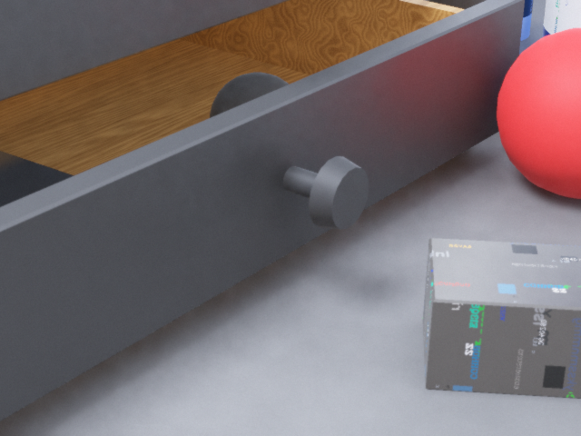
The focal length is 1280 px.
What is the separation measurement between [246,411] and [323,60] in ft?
0.957

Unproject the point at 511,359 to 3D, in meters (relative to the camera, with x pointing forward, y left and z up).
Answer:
(0.438, -0.076, -0.048)

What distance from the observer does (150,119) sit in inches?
24.64

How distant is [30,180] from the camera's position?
0.538m

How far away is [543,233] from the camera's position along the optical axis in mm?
559

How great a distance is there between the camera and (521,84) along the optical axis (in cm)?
56.7

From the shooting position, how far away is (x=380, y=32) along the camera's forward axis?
652 millimetres

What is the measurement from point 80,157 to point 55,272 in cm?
19.0

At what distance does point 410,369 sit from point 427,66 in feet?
0.496

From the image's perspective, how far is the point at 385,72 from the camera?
523mm

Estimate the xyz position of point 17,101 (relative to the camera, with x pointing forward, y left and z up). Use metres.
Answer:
(0.644, 0.138, 0.059)

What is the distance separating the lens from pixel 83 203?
40.0cm

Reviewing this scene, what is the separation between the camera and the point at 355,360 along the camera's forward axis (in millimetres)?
463

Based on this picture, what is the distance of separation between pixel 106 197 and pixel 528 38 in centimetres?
46.5

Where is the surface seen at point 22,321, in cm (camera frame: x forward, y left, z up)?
(39.2, 8.3, -3.2)

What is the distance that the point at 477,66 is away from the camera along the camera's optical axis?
588mm
